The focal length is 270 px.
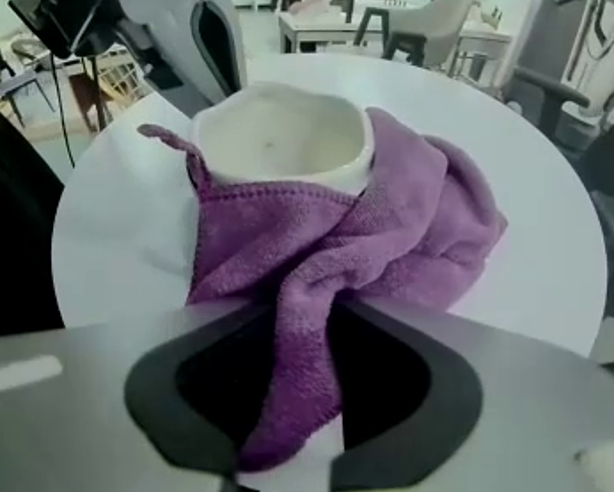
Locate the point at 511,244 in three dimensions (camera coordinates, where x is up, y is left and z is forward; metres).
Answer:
(-0.008, -0.165, 0.191)

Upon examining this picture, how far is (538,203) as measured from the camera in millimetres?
205

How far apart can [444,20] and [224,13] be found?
1.062 metres

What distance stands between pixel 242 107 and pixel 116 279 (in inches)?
5.93

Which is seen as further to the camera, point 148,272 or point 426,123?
point 426,123

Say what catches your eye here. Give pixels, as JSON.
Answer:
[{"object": "crumpled purple microfibre cloth", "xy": [355, 221]}]

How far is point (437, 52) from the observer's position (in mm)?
709

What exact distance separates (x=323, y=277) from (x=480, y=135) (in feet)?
0.915

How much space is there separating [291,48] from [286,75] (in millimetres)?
1386

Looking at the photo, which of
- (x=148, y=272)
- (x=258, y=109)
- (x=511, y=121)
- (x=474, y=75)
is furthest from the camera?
(x=474, y=75)

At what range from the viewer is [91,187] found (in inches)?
8.63

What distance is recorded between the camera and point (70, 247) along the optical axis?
0.187 metres

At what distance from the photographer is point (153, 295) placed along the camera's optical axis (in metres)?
0.174

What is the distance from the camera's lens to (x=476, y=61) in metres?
1.959

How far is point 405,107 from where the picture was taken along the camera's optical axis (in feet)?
0.949

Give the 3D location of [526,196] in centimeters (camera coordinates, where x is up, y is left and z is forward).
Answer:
(3.3, -20.7, 21.1)

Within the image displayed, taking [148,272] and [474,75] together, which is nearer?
[148,272]

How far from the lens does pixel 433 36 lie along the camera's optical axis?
0.660m
